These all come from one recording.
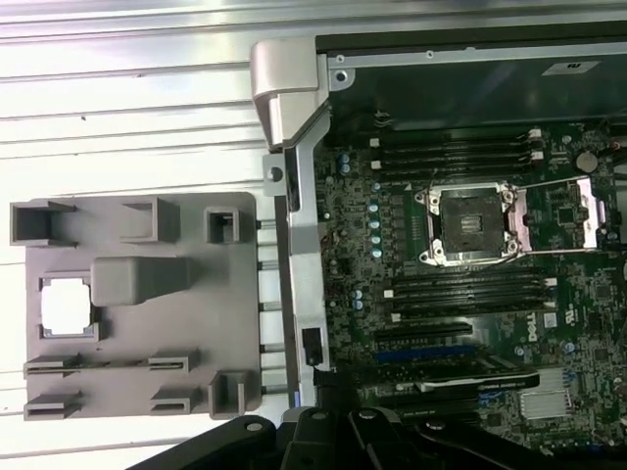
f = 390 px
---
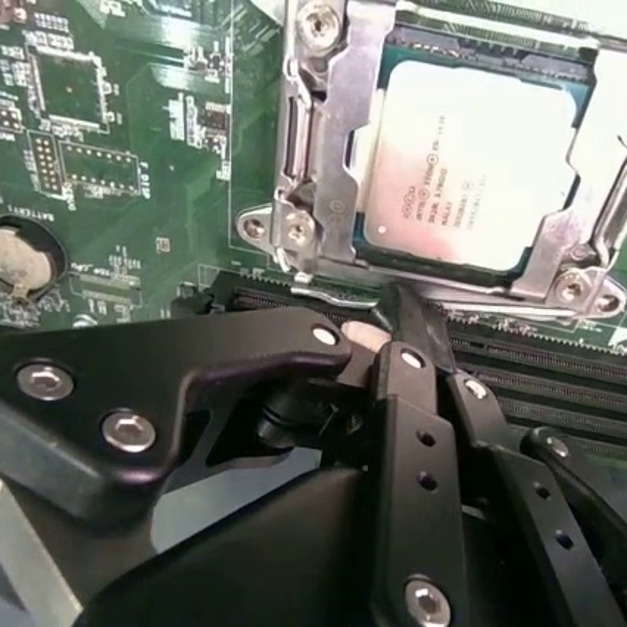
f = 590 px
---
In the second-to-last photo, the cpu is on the left.
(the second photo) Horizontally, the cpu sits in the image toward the right.
